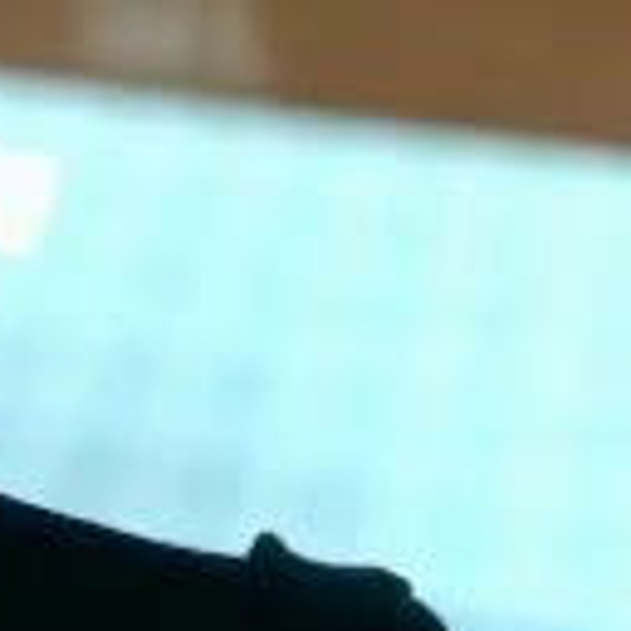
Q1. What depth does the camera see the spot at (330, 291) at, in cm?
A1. I'd say 79.9 cm.

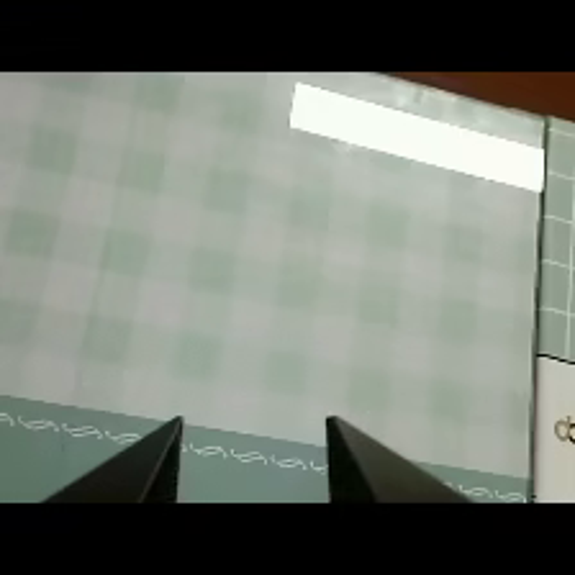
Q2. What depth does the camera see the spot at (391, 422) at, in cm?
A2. I'd say 54.8 cm.

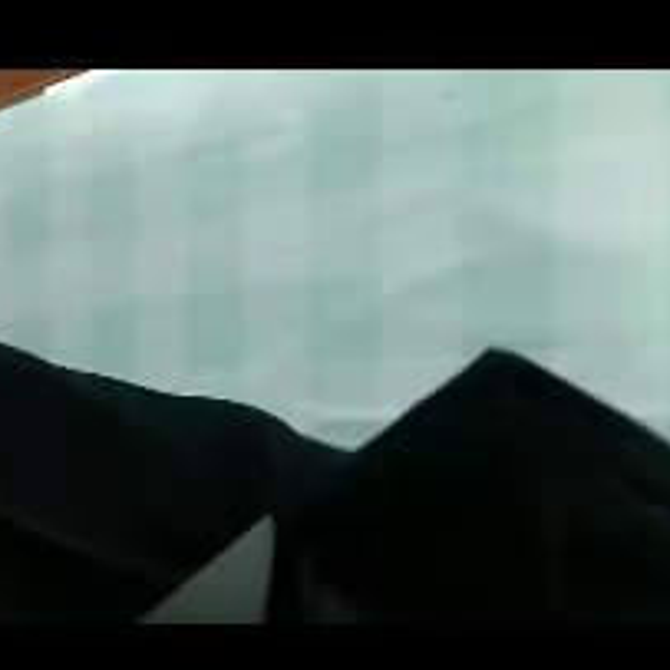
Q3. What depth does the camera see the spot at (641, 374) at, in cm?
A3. I'd say 30.0 cm.

